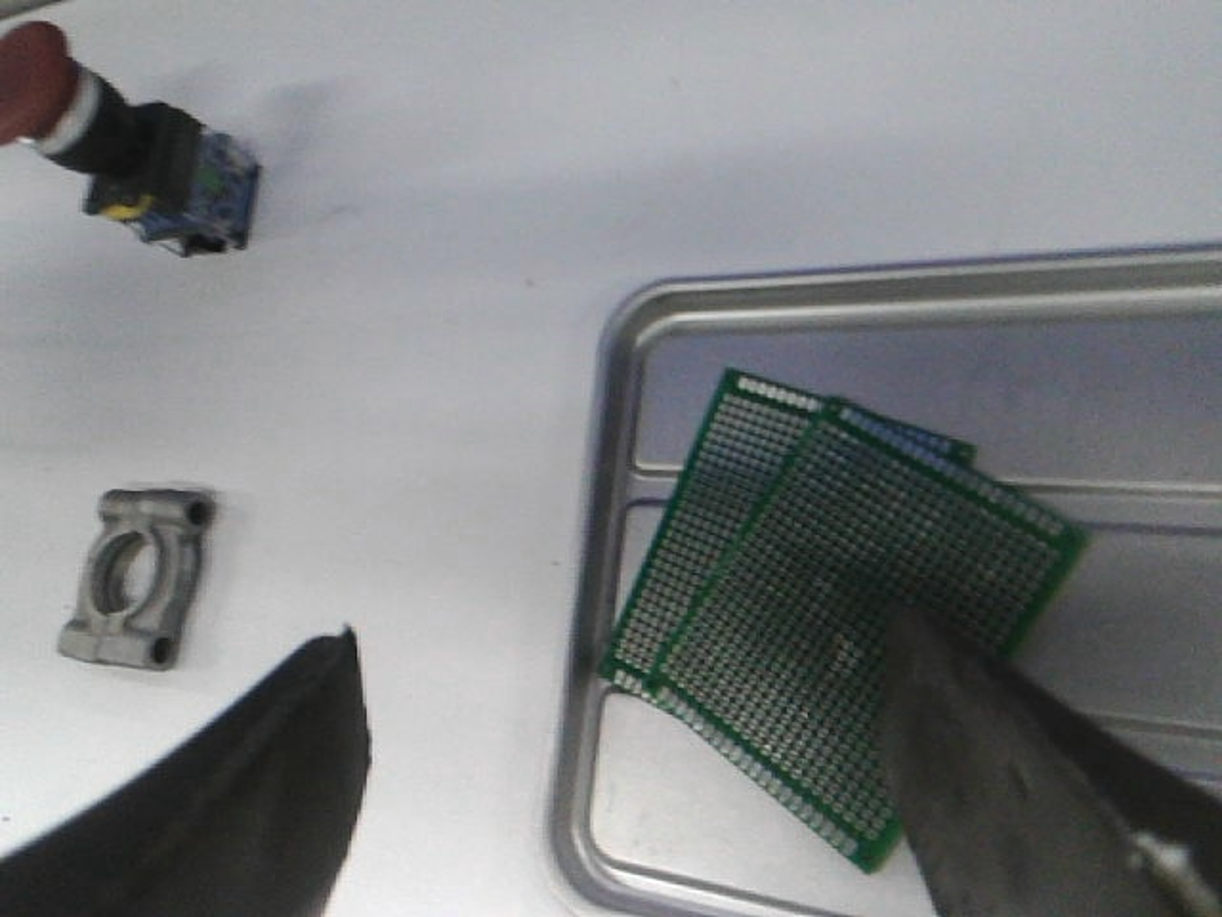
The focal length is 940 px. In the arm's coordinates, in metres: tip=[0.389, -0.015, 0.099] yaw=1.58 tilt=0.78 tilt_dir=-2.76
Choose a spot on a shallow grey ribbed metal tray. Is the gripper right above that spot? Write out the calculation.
Shallow grey ribbed metal tray: at (1075, 363)
Where the gripper would land: (784, 730)
Offset right in the image ~ 0.069 m
Offset up in the image ~ 0.071 m
Image right, in the arm's axes = (cos(yaw), sin(yaw)) = (cos(1.58), sin(1.58)) = (-0.009, 1.000)
Image up, in the arm's axes = (-sin(yaw), cos(yaw)) = (-1.000, -0.009)
Move = offset right * image right + offset up * image up = 0.069 * (-0.009, 1.000) + 0.071 * (-1.000, -0.009) = (-0.072, 0.068) m
Target = tip + move = (0.389, -0.015) + (-0.072, 0.068) = (0.317, 0.053) m
Distance to move = sqrt((-0.072)**2 + 0.068**2) = 0.099 m
Lined up (within 0.02 m)? 0.099 >= 0.02, so no
